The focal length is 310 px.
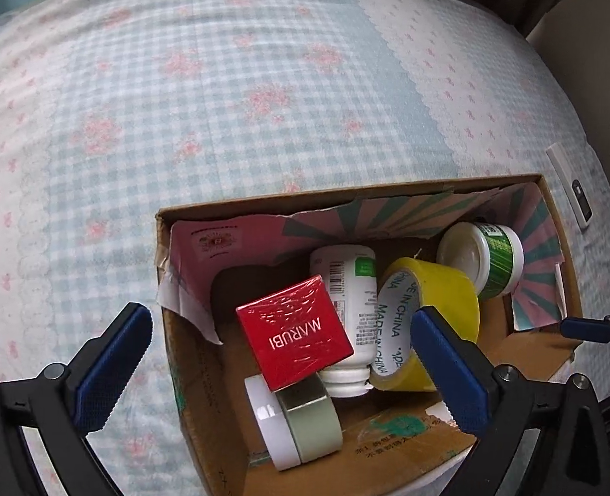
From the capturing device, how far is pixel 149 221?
0.23 meters

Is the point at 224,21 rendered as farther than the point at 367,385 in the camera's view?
Yes

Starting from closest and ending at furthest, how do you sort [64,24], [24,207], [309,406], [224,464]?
[224,464] → [309,406] → [24,207] → [64,24]

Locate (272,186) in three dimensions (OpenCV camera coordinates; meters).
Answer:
(-0.028, -0.052, 0.258)

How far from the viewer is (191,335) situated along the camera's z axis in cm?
15.0

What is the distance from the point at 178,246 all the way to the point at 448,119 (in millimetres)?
353

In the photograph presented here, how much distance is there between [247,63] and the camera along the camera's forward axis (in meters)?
0.29

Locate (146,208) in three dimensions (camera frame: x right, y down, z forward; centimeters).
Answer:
(-12.9, -3.1, 22.7)

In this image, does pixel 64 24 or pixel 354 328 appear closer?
pixel 354 328

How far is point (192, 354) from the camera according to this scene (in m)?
0.14

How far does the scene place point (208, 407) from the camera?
0.14m

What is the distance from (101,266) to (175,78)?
0.20 meters

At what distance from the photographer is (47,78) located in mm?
223

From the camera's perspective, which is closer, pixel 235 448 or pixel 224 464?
pixel 224 464

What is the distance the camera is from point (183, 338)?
135mm

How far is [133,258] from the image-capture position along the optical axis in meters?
0.21

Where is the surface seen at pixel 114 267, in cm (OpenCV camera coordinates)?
(-14.8, 1.9, 20.9)

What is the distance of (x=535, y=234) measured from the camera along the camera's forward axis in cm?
23.8

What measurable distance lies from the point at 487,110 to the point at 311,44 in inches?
10.79

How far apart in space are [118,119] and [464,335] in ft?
1.10

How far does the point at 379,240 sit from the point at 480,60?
1.458 ft

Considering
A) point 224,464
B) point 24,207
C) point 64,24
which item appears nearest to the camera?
point 224,464

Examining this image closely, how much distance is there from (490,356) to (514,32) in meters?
0.83
